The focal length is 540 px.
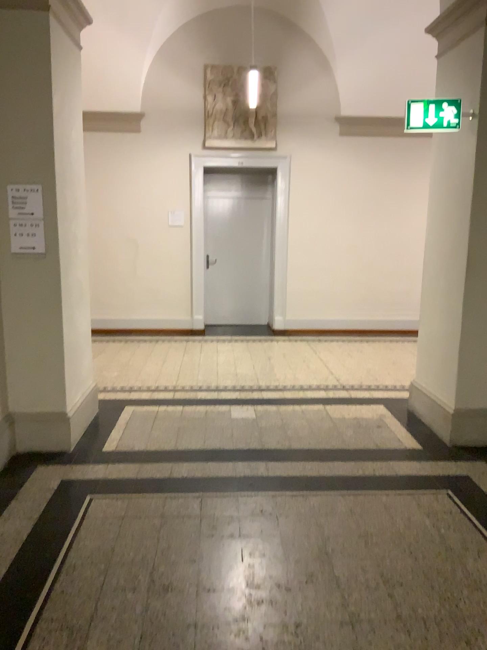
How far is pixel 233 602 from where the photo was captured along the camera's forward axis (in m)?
2.18

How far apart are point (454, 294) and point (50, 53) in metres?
3.15

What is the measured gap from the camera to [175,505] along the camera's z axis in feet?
9.57

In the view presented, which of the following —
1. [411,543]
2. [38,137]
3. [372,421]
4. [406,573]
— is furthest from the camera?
[372,421]

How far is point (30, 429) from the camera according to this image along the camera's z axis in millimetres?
3621

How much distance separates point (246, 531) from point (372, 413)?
195 centimetres

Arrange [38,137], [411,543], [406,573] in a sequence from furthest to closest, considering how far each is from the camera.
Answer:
1. [38,137]
2. [411,543]
3. [406,573]

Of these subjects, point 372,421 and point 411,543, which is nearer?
point 411,543

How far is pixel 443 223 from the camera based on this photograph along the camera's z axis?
400 centimetres

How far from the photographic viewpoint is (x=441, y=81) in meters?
3.83

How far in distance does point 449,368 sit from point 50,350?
2777mm

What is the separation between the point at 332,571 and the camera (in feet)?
7.79

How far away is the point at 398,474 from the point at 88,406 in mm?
2415

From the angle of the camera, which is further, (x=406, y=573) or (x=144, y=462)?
(x=144, y=462)

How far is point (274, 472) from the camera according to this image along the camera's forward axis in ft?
10.8

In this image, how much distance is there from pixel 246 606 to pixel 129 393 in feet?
9.35

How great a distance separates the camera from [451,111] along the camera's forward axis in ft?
11.8

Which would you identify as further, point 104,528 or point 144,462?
point 144,462

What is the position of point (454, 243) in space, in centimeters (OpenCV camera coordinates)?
(155, -54, 395)

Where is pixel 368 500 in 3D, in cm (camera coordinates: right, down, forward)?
(69, 101, 299)

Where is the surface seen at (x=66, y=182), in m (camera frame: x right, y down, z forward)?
(-1.13, -0.87, 3.46)

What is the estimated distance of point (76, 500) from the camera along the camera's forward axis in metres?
2.96

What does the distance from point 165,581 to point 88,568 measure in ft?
1.16
